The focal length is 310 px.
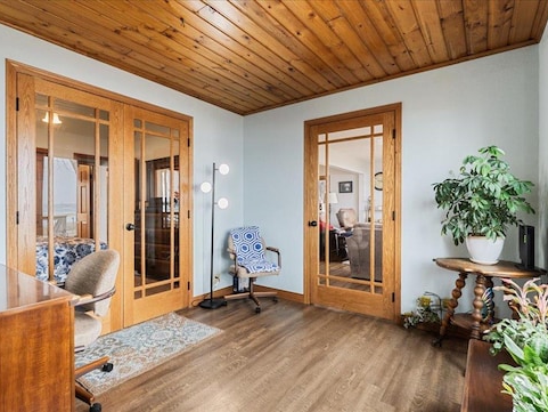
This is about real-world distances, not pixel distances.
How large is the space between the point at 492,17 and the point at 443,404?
2.58m

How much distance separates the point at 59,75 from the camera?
7.95 ft

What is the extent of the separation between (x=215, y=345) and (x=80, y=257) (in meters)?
1.42

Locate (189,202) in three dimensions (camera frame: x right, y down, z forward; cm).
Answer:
(-100, -4, 358)

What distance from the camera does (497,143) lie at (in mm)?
2765

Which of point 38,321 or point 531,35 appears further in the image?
point 531,35

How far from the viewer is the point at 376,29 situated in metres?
2.35

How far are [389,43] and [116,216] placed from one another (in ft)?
9.29

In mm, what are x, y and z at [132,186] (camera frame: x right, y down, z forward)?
(-1414, -194, 2989)

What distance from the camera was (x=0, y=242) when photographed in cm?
210

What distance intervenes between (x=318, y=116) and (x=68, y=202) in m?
2.77

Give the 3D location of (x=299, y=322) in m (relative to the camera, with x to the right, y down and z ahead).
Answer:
(0.25, 1.19, 3.17)

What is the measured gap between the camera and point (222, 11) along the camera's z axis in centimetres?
208

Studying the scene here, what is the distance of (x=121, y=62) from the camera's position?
276 cm

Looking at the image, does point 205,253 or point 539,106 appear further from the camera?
point 205,253

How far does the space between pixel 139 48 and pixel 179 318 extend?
2.58m

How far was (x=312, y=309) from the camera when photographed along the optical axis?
356 cm

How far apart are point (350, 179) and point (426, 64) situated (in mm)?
1306

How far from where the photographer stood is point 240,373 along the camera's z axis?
2.17 m

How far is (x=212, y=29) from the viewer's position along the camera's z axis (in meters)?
2.28

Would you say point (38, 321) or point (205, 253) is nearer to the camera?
point (38, 321)

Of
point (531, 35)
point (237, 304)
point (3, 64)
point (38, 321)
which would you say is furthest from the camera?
point (237, 304)

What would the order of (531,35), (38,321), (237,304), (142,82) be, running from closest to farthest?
(38,321)
(531,35)
(142,82)
(237,304)
